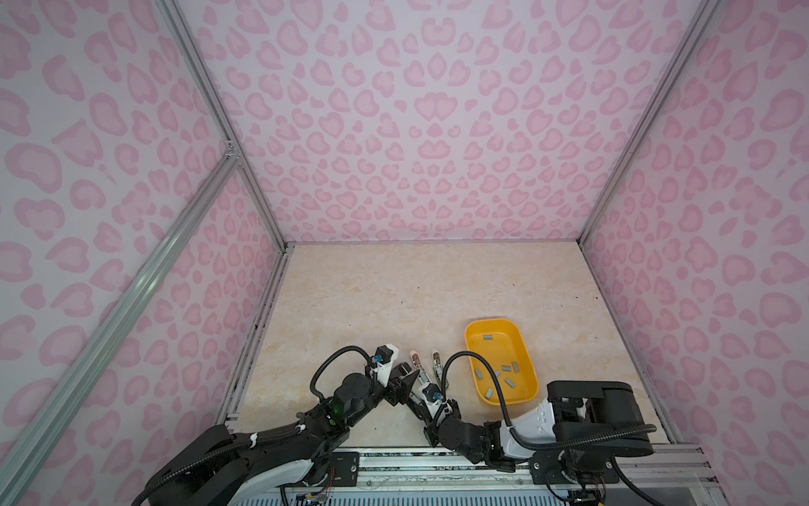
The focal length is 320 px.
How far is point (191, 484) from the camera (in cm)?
43.6
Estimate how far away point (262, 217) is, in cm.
113.6
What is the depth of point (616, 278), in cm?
108.6
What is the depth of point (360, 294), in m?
1.08
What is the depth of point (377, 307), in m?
1.05
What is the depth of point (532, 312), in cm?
104.0
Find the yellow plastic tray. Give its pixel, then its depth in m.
(501, 342), 0.962 m
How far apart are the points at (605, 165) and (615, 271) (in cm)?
35.9
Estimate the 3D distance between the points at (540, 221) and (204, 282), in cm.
112.4
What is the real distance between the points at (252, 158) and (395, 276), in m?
0.60
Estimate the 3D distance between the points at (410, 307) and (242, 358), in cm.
54.8
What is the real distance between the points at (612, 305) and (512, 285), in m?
0.35
